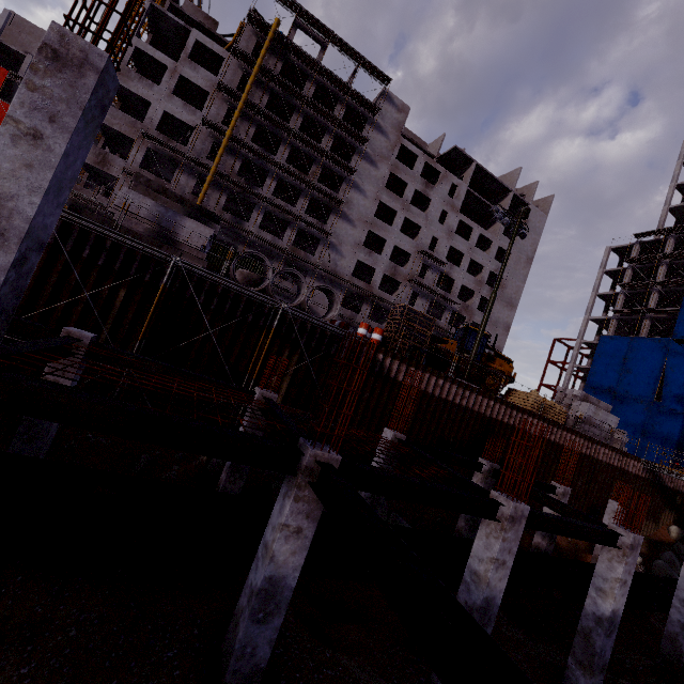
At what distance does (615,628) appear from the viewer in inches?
370

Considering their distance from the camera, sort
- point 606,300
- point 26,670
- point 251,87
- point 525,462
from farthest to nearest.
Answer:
point 606,300, point 251,87, point 525,462, point 26,670

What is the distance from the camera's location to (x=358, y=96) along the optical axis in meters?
39.3

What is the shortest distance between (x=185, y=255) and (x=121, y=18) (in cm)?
1299

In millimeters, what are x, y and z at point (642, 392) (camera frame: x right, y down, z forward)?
(37139, 6267, 42219)

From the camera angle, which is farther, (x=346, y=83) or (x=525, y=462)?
(x=346, y=83)

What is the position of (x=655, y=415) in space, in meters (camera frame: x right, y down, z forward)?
(37.00, 8.64, 40.34)

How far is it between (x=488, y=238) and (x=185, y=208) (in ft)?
148

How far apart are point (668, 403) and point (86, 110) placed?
5468 centimetres

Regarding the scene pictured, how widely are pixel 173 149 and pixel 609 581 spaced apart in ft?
136

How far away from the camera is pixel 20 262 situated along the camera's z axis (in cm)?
416

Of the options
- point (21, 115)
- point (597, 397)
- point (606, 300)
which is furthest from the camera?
point (606, 300)

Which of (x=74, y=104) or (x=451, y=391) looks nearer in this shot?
(x=74, y=104)

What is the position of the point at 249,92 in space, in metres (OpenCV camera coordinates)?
(-9.71, -26.20, 35.91)

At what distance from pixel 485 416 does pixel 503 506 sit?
13.2 m

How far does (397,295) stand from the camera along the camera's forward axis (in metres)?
43.6

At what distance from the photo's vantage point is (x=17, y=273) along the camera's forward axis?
13.7ft

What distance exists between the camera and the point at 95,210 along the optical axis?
31453 mm

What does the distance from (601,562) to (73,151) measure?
14.9 metres

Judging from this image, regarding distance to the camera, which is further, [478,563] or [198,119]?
[198,119]

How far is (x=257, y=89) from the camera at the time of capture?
36.2 meters

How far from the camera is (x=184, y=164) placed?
3400 centimetres

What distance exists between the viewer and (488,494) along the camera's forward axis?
823cm
